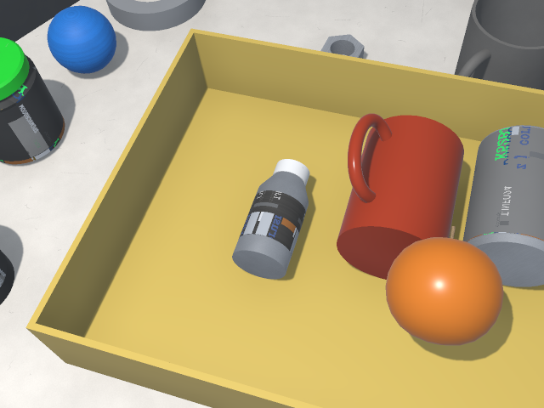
Comparing the bottle seen at (274, 222) with the mug seen at (518, 31), the object at greater depth is the mug.
The spot at (329, 169) is more remote from the camera than the spot at (286, 257) by 8.0cm.
The camera sees the jar seen at (2, 99) at a depth of 51.1cm.
Of the spot at (534, 374) and the spot at (316, 17), the one farther from the camera is the spot at (316, 17).
From where the picture was taken, the ball seen at (82, 39) is about 58.6cm away.
The camera is separated from the spot at (297, 245) by 50.7cm.
The spot at (206, 318) lies at roughly 47.8cm from the camera.
Relative to the camera, the spot at (483, 309) sits at a depth of 36.3cm.
